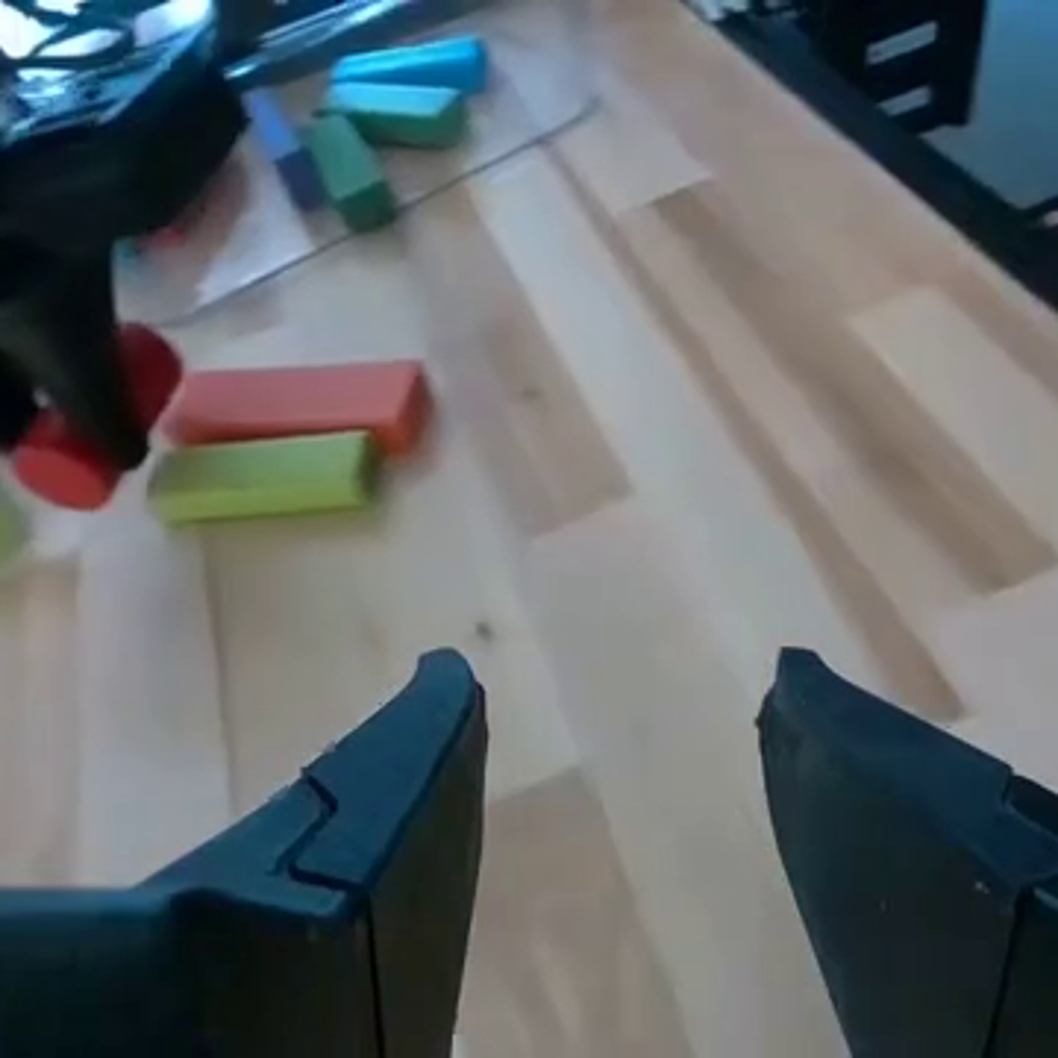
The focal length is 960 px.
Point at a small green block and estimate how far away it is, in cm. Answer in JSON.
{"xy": [409, 116], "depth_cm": 42.2}
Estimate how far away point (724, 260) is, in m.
0.340
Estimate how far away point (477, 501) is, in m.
0.294
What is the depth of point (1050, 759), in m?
0.209
